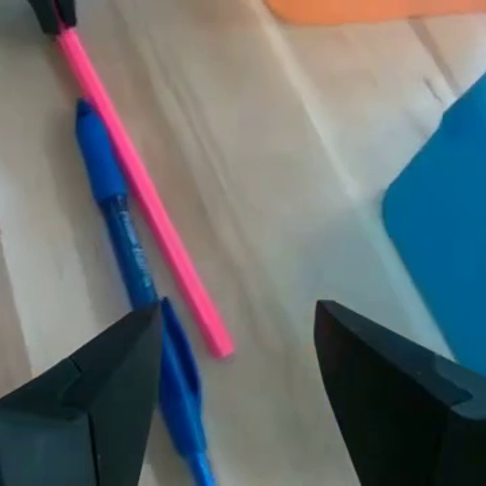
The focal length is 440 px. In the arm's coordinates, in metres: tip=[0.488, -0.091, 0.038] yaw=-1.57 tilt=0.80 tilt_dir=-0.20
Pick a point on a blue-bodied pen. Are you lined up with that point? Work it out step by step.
Blue-bodied pen: pixel (127, 243)
Going straight down, the gripper lands at: (210, 348)
Offset right in the picture ≈ -0.029 m
Offset up in the picture ≈ 0.032 m
Picture right, in the arm's axes = (cos(yaw), sin(yaw)) = (cos(-1.57), sin(-1.57)) = (0.001, -1.000)
Picture up, in the arm's axes = (-sin(yaw), cos(yaw)) = (1.000, 0.001)
Move = offset right × picture right + offset up × picture up = -0.029 × (0.001, -1.000) + 0.032 × (1.000, 0.001) = (0.032, 0.029) m
Goal = tip + move = (0.488, -0.091) + (0.032, 0.029) = (0.520, -0.062) m
Distance to move = √(0.032² + 0.029²) = 0.043 m
Lined up (within 0.02 m)? 0.043 ≥ 0.02, so no
